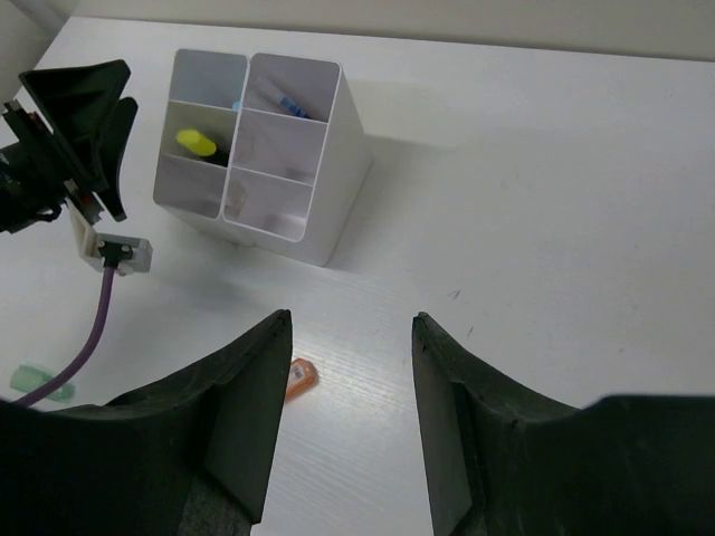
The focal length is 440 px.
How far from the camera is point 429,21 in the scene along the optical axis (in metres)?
0.51

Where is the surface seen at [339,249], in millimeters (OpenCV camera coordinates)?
(-30, -16, 459)

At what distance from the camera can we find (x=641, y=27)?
1.369 ft

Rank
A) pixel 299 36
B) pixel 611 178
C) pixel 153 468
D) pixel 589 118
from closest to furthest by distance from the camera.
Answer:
pixel 153 468 → pixel 611 178 → pixel 589 118 → pixel 299 36

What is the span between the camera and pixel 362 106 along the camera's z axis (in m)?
0.52

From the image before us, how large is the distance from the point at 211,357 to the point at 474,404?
0.06m

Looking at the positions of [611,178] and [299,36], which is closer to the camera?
[611,178]

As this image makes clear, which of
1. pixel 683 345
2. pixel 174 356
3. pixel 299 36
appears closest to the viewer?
pixel 683 345

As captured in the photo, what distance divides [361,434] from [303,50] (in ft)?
1.59

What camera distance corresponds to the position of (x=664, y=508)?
29 millimetres

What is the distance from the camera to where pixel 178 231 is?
1.732 ft

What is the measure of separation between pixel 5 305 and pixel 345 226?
46.6 cm

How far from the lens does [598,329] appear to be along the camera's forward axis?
1.196 ft

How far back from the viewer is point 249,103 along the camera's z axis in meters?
0.41

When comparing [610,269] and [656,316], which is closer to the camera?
[656,316]

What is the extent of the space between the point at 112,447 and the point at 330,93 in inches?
15.99

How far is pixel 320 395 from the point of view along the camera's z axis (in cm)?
40.9

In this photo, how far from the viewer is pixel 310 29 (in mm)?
592

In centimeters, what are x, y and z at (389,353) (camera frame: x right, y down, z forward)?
(2.0, 8.2, 40.6)

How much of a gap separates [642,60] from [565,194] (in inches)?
6.72

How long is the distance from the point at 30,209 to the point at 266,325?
328 millimetres

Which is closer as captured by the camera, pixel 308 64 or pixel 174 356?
pixel 308 64

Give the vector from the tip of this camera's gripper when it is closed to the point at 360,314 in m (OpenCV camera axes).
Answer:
(-0.001, 0.029, 0.278)

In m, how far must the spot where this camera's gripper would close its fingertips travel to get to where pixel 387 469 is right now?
0.27

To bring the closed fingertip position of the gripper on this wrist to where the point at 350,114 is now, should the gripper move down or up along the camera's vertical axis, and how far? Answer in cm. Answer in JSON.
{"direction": "up", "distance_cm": 15.8}

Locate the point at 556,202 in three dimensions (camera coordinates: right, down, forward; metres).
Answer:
(0.180, -0.059, 0.414)

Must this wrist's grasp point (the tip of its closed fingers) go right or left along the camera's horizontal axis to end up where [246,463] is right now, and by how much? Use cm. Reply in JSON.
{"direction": "left", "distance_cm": 2.1}
